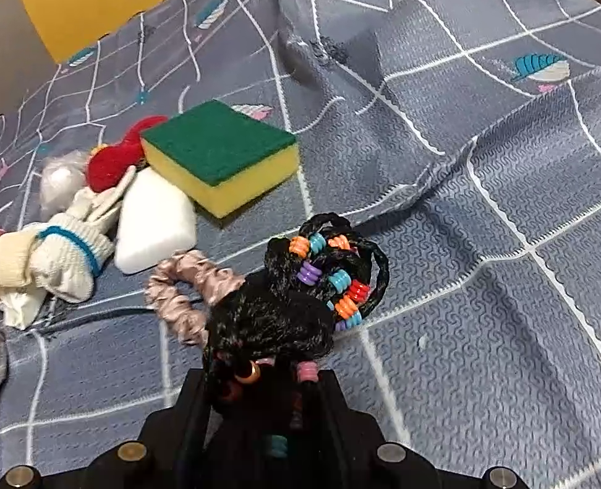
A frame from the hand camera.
Query: What's the depth of the white sponge located at (x=154, y=224) in this frame?
Result: The z-distance from the camera to the white sponge located at (x=154, y=224) is 24.2 centimetres.
Query: Of the pink scrunchie located at (x=188, y=292) and the point at (x=347, y=427), which is a longer way from the camera?
Result: Between the pink scrunchie located at (x=188, y=292) and the point at (x=347, y=427), the object deeper in the scene is the pink scrunchie located at (x=188, y=292).
Query: Report the depth value at the green-yellow sponge located at (x=222, y=156).
Result: In camera coordinates, the green-yellow sponge located at (x=222, y=156) has a depth of 22.8 centimetres.
Query: How far does the pink scrunchie located at (x=188, y=292) sit from the green-yellow sponge located at (x=222, y=156)?
Result: The estimated distance from the pink scrunchie located at (x=188, y=292) to the green-yellow sponge located at (x=222, y=156) is 8.6 centimetres.
Query: How far away from the viewer does the point at (x=116, y=9) sit?
Result: Relative to the camera, the point at (x=116, y=9) sits at a depth of 71.6 centimetres.
Query: With the point at (x=139, y=397) as zero, what's the depth of the point at (x=351, y=48)?
Result: The point at (x=351, y=48) is more remote from the camera than the point at (x=139, y=397) by 12.9 centimetres.
Query: What distance separates the point at (x=410, y=403) from the camera?
Result: The estimated depth of the point at (x=410, y=403) from the camera is 14.5 centimetres.
